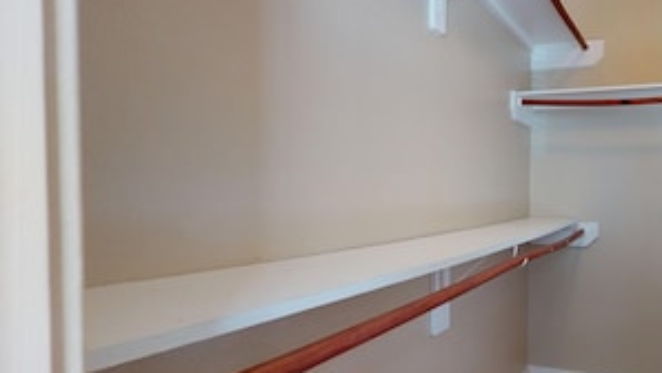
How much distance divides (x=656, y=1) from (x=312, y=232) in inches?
86.8

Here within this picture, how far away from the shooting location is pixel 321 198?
119cm

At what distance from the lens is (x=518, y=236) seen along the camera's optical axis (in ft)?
5.43

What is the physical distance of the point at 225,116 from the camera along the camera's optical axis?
0.98 meters

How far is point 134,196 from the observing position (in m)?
0.84

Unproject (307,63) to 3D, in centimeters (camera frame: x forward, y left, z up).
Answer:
(115, 3, 25)

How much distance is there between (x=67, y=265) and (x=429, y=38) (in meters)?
1.50

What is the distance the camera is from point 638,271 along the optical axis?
2334 millimetres

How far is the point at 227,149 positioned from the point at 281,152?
0.44ft

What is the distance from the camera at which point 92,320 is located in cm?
64

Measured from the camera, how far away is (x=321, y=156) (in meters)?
1.19

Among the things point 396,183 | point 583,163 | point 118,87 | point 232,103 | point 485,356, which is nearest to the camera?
point 118,87

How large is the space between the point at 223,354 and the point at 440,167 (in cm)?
101

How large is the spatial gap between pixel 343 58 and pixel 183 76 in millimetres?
449

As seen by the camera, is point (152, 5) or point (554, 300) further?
point (554, 300)

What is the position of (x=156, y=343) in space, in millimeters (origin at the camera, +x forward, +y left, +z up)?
(577, 162, -157)

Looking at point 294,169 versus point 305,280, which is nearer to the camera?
point 305,280

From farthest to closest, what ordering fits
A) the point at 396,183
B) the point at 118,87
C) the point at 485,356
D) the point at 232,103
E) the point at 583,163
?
the point at 583,163 → the point at 485,356 → the point at 396,183 → the point at 232,103 → the point at 118,87

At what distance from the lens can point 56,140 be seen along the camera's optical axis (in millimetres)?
269

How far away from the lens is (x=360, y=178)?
132 cm

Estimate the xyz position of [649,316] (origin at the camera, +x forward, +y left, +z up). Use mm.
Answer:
(2299, -1579, -647)

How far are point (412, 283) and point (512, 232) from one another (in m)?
0.51

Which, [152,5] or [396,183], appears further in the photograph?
[396,183]
